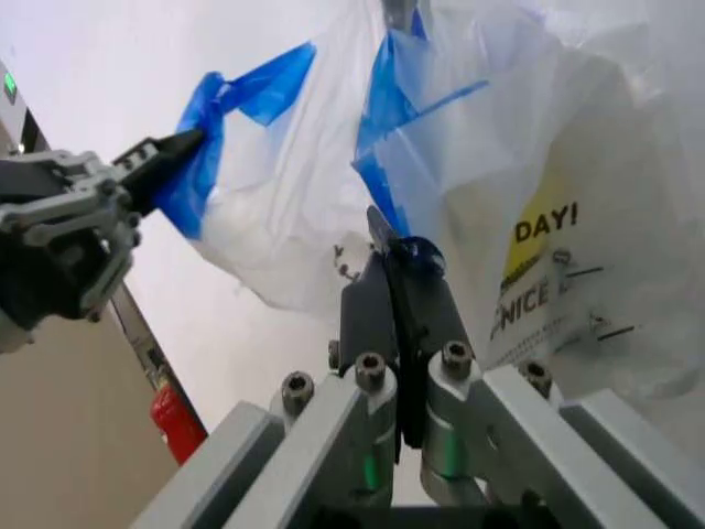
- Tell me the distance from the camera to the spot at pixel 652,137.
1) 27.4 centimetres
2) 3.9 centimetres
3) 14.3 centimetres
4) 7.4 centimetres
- 1
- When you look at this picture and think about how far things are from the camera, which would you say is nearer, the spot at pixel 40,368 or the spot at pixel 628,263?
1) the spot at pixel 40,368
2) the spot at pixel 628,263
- 2
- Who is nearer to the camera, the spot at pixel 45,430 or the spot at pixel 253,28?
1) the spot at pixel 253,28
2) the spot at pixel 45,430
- 1
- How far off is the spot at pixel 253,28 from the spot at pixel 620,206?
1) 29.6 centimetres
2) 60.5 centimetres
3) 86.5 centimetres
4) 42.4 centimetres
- 4
